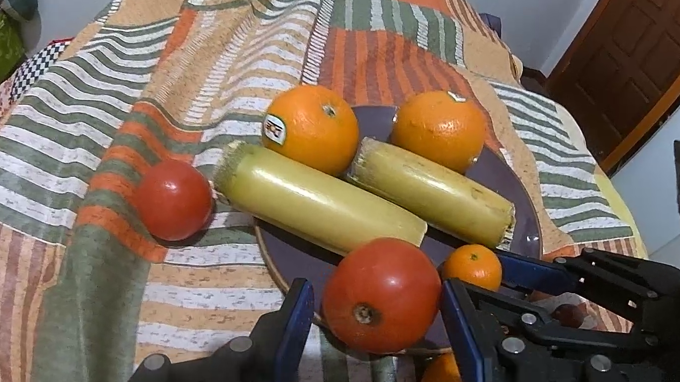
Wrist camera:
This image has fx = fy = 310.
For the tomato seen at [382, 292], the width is 42mm.
